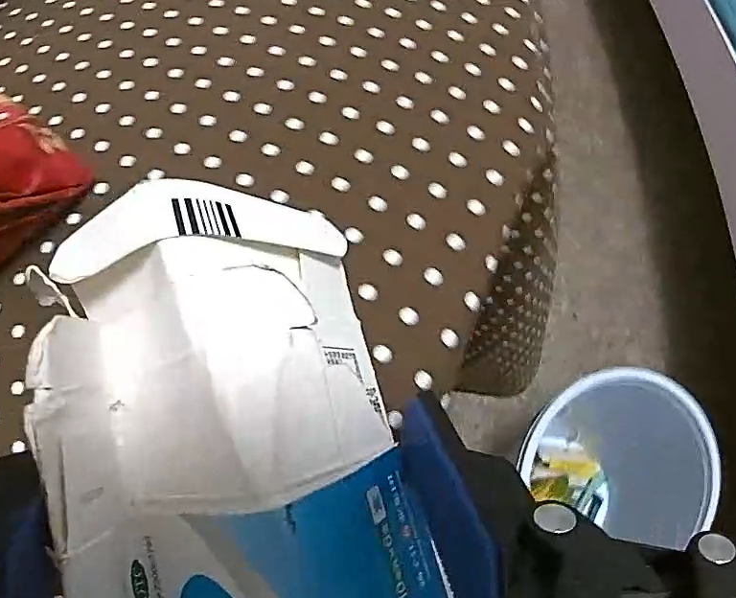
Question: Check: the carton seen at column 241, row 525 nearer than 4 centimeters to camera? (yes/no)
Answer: No.

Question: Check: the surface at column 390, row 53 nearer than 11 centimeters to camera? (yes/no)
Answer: No.

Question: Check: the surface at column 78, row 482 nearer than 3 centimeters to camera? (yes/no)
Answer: No.

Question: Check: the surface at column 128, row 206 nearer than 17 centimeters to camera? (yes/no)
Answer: Yes.

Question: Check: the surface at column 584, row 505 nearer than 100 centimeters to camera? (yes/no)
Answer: Yes.

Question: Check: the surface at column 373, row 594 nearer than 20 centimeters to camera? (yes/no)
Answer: Yes.

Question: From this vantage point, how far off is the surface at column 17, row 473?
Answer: Roughly 7.9 centimeters.

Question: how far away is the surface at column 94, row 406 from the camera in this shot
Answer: Roughly 8.6 centimeters.

